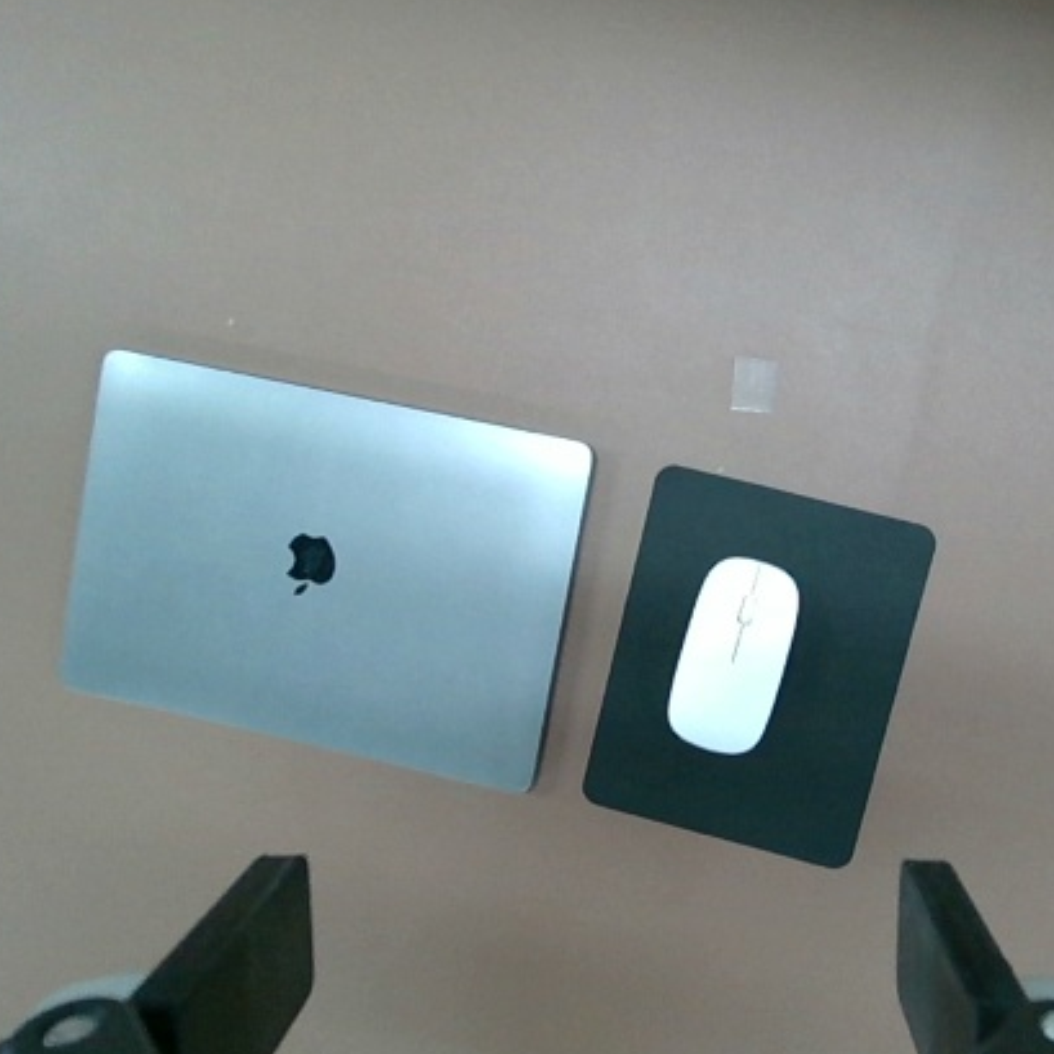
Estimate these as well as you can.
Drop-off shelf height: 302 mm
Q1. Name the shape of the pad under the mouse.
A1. Rectangle with rounded corners

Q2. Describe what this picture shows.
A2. A closed silver laptop lies on a brownish surface beside a white computer mouse on a dark mouse pad, with two dark gripper fingers at the bottom edge.

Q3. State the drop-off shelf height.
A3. 302 mm

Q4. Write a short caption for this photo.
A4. A closed laptop sits next to a mouse on a dark pad.

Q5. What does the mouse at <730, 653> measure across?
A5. About 5.9 cm.

